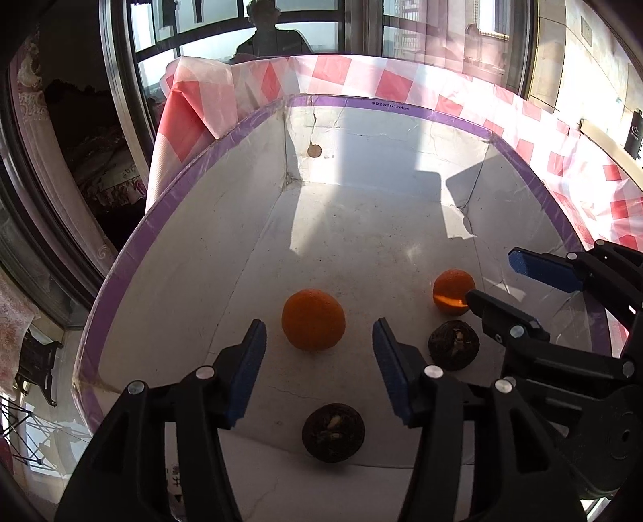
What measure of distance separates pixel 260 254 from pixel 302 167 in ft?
0.432

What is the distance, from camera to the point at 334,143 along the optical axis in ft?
0.887

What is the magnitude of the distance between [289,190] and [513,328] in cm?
28.1

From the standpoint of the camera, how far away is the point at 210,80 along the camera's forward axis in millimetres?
141

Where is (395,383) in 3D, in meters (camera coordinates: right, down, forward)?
(0.027, 0.043, 0.079)

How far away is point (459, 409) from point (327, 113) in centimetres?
28.4

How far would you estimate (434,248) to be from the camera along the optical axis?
0.243 meters

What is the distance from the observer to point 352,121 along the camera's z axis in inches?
9.64

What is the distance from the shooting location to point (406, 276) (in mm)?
223

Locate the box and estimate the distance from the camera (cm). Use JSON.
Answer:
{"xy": [123, 259], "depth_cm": 9.4}

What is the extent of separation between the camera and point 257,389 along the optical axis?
16.2cm

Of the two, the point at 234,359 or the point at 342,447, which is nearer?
the point at 234,359

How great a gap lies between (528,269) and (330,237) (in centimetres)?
18.6

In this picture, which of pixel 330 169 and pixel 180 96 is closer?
pixel 180 96

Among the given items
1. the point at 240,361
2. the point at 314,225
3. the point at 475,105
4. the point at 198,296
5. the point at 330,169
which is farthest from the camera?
the point at 475,105

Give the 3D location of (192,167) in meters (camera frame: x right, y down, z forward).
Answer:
(-0.086, -0.065, 0.141)

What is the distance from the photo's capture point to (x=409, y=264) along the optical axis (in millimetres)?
231

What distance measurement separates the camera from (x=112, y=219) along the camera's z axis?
1.238 m
